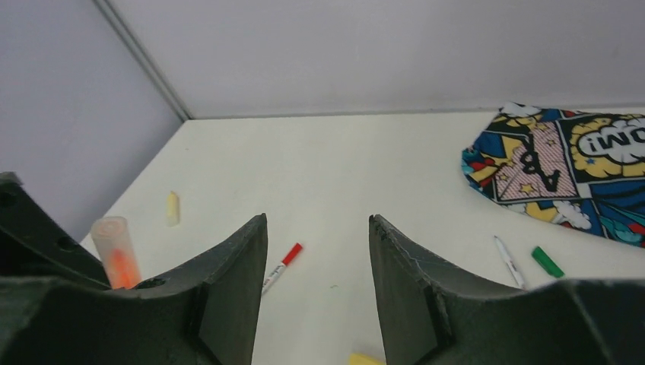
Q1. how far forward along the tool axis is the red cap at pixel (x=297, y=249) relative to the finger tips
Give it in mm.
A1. Around 169 millimeters to go.

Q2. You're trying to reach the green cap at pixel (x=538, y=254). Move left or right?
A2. Easy: right.

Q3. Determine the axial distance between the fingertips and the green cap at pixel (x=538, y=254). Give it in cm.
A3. 10.8 centimeters along the approach axis.

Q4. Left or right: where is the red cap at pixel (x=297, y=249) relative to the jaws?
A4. I'd say left.

